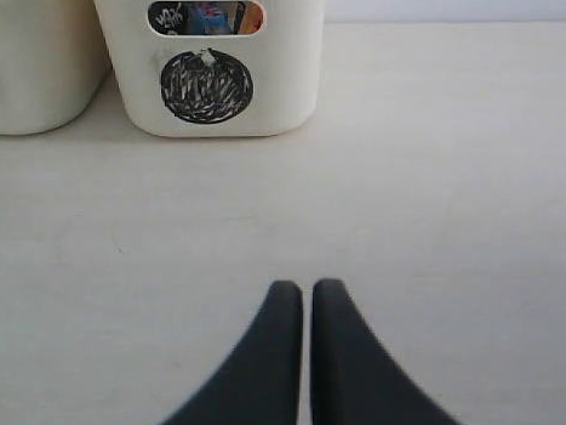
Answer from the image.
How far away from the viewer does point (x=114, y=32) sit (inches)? 16.4
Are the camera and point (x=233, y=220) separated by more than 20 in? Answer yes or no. no
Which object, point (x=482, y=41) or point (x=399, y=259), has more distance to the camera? point (x=482, y=41)
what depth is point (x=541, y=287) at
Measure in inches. 13.8
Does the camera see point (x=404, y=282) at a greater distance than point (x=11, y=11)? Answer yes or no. no
